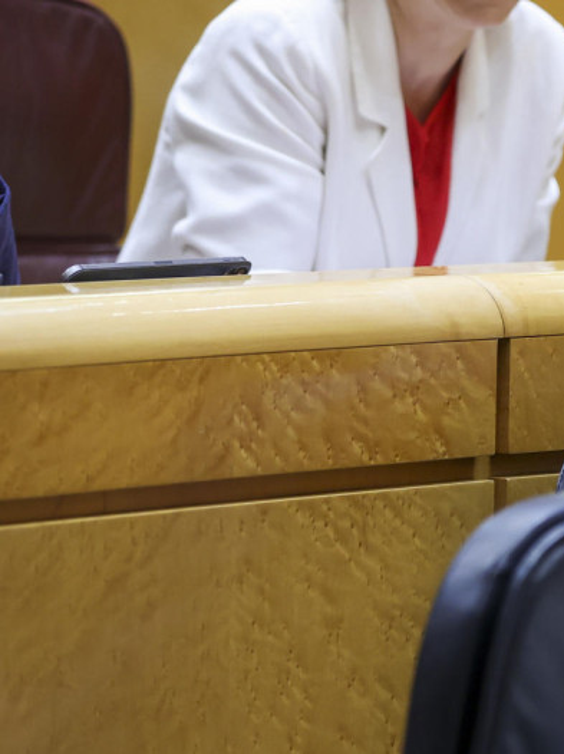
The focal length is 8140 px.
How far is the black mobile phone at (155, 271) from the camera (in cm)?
692.3
